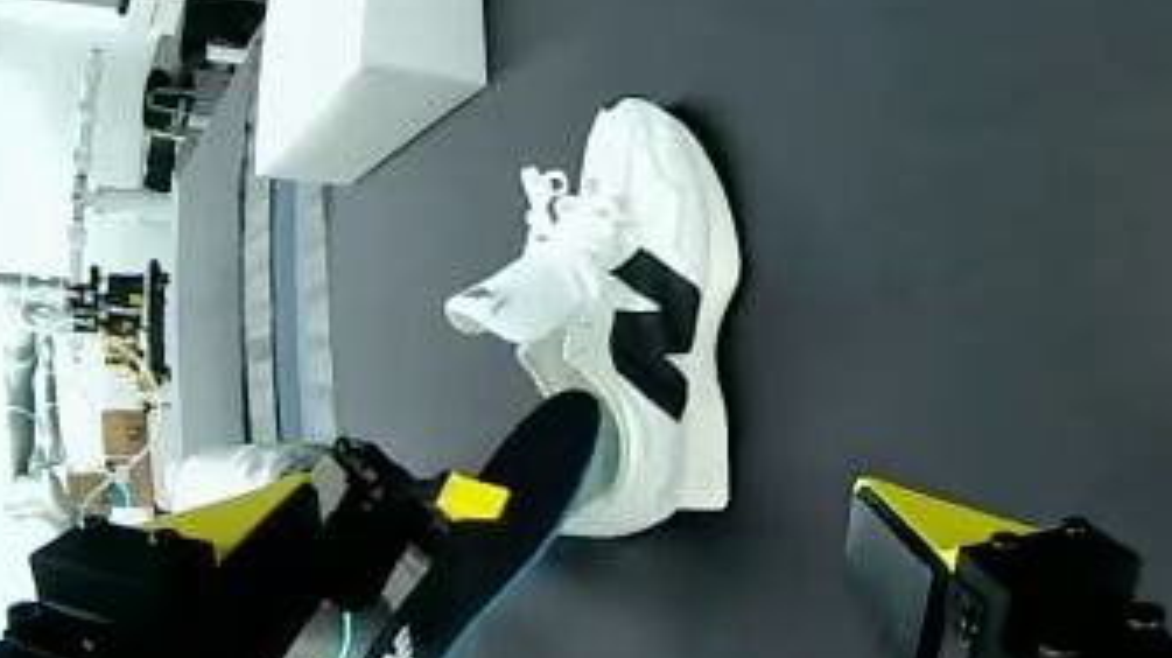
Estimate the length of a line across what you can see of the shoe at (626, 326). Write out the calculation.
Real size ≈ 25.1 cm
Edges: (542, 172), (726, 506)
Size in the image = √((726 − 542)² + (506 − 172)²) = 381 px
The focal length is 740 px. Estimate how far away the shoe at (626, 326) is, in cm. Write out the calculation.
Depth = focal length × real size ÷ size in the image = 740 × 25.1 ÷ 381 = 48.8 cm
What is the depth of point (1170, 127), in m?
0.266
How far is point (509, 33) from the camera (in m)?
0.706
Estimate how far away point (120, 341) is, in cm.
375.8
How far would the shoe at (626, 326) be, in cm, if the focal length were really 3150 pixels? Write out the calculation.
Depth = focal length × real size ÷ size in the image = 3150 × 25.1 ÷ 381 = 207.5 cm
